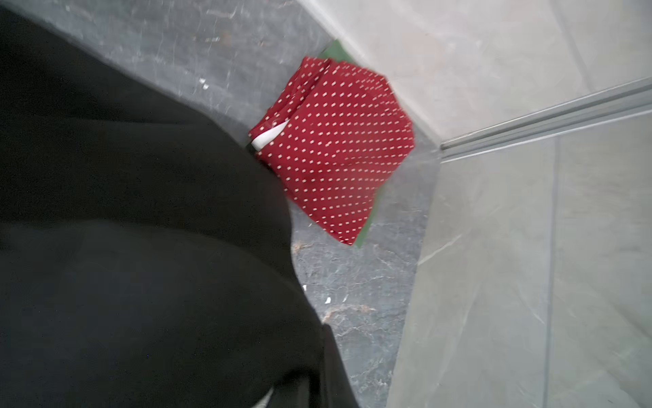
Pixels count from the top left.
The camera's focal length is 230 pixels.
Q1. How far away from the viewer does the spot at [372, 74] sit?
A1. 39.1 centimeters.

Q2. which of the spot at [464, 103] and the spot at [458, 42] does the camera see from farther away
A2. The spot at [464, 103].

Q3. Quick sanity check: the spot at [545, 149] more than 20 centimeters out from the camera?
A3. Yep.

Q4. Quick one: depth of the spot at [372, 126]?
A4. 34.3 centimeters.

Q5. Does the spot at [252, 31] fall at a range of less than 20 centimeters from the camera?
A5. Nope.

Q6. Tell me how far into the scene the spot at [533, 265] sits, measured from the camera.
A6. 36.6 centimeters.

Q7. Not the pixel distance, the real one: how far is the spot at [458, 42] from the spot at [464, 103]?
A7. 12.5 centimeters.

